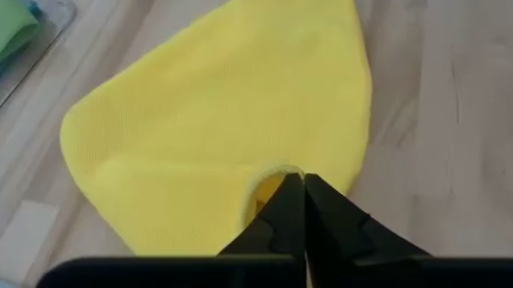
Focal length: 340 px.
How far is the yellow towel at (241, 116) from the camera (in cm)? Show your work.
Actual size ≈ 26.4 cm
Opposite edges: (85, 195), (365, 55)
Size in pixels = √((365 - 85)² + (195 - 55)²) = 313 px
Depth = focal length × actual size / size in pixels = 340 × 26.4 / 313 = 28.7 cm
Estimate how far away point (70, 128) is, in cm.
29.0
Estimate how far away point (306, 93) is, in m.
0.29
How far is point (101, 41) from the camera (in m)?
0.37
